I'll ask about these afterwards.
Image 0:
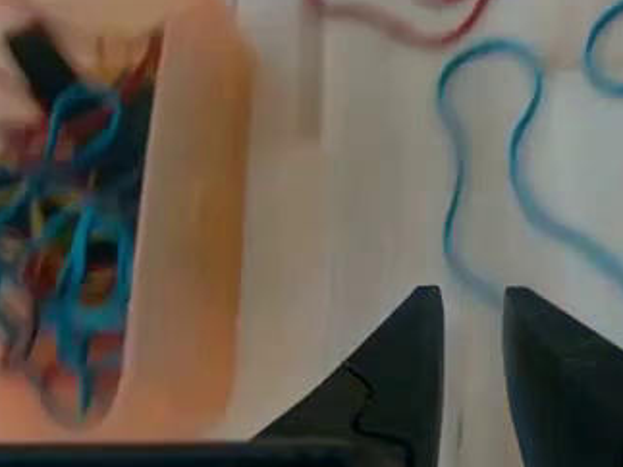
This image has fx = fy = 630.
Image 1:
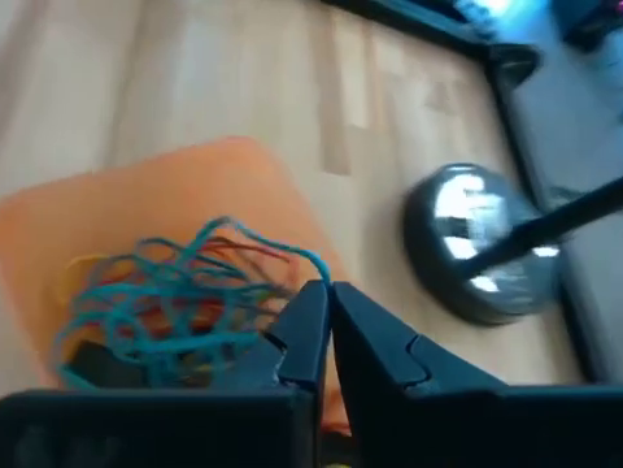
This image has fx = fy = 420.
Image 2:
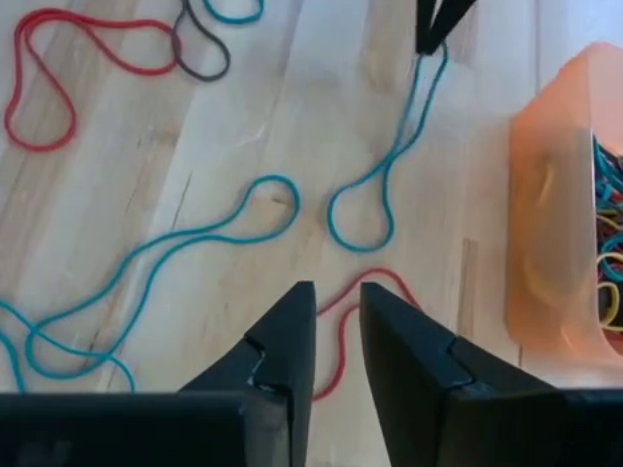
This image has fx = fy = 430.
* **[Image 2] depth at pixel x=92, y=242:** 8.0 in
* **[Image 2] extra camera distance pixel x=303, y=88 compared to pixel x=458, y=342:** 7.4 in
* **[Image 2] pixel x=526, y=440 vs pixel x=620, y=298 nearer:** pixel x=526, y=440
